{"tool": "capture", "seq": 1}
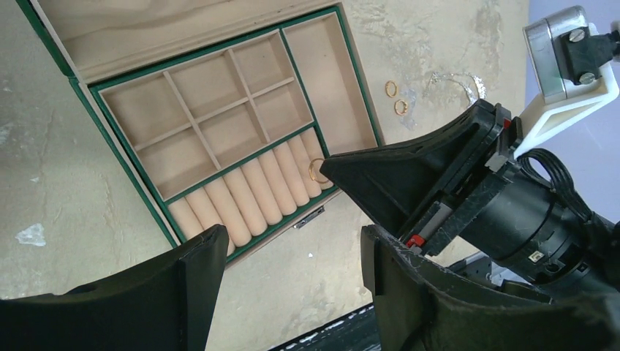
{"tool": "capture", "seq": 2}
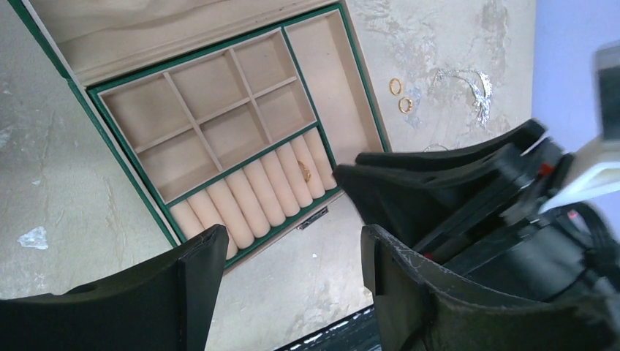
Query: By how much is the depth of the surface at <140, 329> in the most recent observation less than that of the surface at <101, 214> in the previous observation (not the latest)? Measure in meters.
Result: 0.181 m
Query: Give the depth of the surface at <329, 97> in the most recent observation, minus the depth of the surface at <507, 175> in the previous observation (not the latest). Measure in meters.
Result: 0.152 m
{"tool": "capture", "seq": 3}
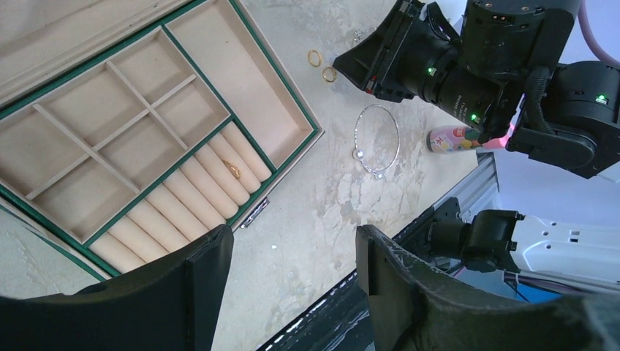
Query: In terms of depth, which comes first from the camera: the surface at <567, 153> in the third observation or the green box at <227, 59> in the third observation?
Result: the surface at <567, 153> in the third observation
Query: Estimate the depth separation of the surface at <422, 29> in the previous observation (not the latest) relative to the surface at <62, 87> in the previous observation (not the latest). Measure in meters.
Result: roughly 0.198 m
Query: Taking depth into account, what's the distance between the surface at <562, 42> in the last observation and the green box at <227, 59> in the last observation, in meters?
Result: roughly 0.259 m
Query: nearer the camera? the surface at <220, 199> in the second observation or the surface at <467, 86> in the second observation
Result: the surface at <220, 199> in the second observation
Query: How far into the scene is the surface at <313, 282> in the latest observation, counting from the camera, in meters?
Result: roughly 0.402 m
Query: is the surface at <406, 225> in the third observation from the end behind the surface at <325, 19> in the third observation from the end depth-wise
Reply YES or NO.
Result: NO
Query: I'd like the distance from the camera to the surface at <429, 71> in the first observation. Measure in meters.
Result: roughly 0.455 m
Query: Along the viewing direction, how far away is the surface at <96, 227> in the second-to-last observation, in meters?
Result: roughly 0.249 m
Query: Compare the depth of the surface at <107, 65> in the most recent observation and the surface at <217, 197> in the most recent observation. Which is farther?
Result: the surface at <217, 197> in the most recent observation
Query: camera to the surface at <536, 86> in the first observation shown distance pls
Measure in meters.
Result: roughly 0.644 m
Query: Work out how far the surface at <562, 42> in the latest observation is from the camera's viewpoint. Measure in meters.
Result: roughly 0.210 m
